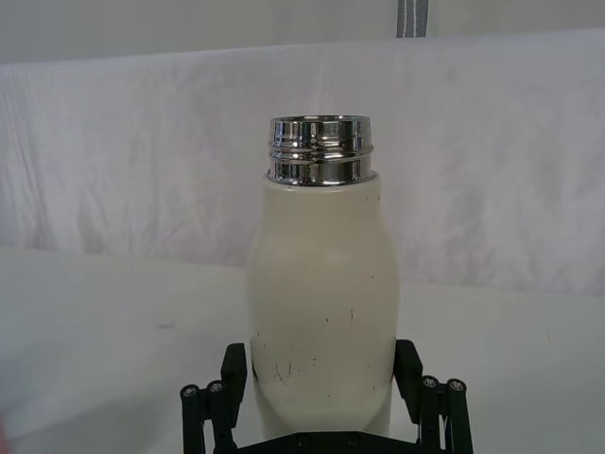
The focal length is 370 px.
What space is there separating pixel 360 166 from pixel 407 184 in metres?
0.378

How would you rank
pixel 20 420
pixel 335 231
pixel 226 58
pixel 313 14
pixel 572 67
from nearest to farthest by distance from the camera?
pixel 335 231 → pixel 20 420 → pixel 572 67 → pixel 226 58 → pixel 313 14

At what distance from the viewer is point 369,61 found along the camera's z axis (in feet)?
1.572

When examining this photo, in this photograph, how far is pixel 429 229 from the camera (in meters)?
0.523

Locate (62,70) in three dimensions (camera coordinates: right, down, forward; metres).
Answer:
(-0.388, -0.259, 0.588)

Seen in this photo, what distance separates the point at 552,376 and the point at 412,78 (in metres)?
0.365

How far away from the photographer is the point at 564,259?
0.493 meters

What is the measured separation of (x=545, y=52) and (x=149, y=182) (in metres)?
0.580

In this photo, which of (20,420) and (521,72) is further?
(521,72)

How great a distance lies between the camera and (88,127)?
0.606m

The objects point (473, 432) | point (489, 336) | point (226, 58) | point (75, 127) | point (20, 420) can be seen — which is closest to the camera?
point (473, 432)

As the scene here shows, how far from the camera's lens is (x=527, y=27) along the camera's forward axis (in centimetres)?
60.6

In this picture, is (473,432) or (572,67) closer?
(473,432)

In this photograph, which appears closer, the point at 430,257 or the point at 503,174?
the point at 503,174

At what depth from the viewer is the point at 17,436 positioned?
10.88 inches

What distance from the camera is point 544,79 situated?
441 mm

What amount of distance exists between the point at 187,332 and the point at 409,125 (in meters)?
0.374

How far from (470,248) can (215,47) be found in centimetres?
61.9

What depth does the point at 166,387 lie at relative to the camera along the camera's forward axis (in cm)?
31.9

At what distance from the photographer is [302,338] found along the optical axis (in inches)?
5.83

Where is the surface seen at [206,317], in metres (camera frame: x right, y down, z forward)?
(-0.114, 0.097, 0.427)

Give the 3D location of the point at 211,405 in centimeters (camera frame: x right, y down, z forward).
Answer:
(-3.7, 6.7, 14.4)

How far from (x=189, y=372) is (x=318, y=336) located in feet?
0.774
